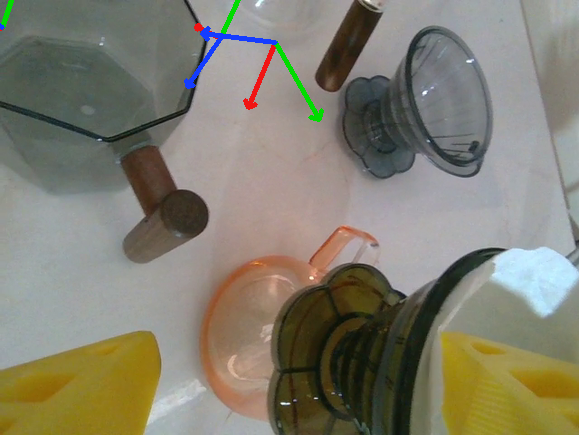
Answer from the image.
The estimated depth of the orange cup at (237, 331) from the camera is 0.232m.
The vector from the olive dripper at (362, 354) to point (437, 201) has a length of 0.281m.
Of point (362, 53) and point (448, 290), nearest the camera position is point (448, 290).
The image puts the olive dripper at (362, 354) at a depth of 0.133m.
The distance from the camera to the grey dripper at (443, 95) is 0.300m.
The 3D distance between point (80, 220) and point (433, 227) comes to 0.314m.
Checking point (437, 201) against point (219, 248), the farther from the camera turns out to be point (437, 201).
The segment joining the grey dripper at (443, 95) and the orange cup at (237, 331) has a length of 0.251m.
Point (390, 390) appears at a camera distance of 0.096m.
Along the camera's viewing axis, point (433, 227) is 0.365m out.
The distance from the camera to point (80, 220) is 0.195m.
